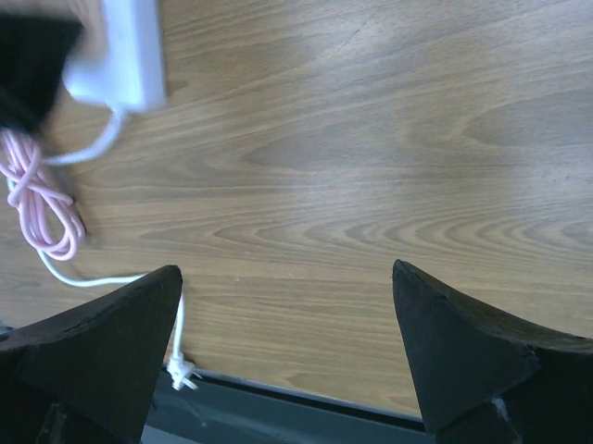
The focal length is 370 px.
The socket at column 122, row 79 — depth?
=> 27.8cm
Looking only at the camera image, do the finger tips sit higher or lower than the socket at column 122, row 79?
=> lower
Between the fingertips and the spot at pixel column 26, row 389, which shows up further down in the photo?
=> the spot at pixel column 26, row 389
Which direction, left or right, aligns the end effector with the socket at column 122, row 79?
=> left
